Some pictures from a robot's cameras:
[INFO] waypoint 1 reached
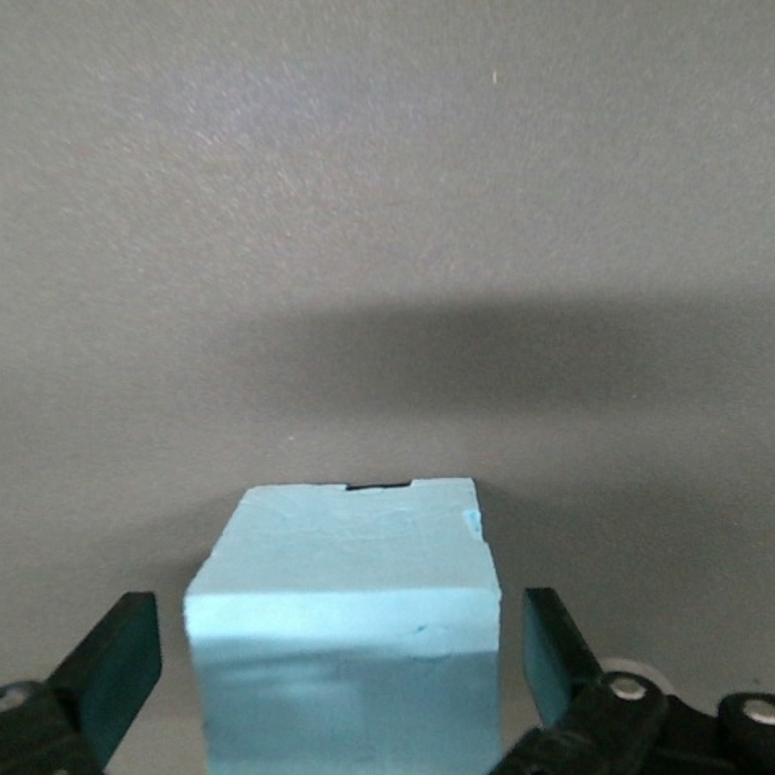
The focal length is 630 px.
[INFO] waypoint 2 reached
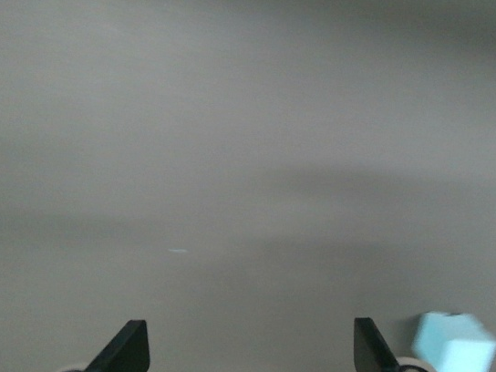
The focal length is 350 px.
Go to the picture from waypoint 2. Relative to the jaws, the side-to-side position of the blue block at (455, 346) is 0.226 m to the right.
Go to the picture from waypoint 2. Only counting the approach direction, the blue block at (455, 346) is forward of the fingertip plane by 0.245 m.
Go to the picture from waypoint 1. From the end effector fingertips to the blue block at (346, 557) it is 0.050 m.
